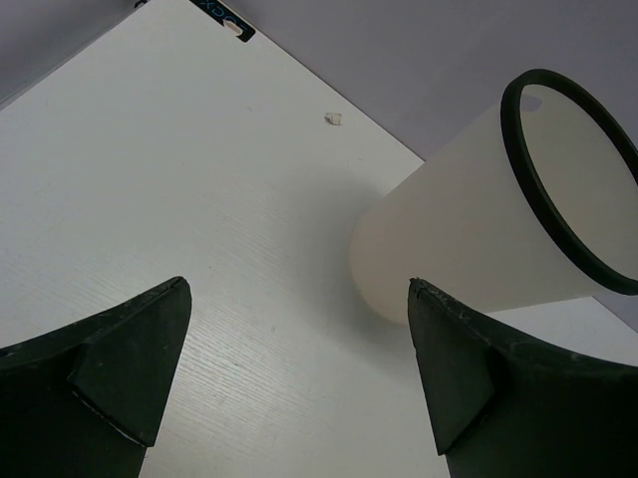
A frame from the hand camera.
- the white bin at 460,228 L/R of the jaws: right
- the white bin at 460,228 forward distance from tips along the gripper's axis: 12.1 cm
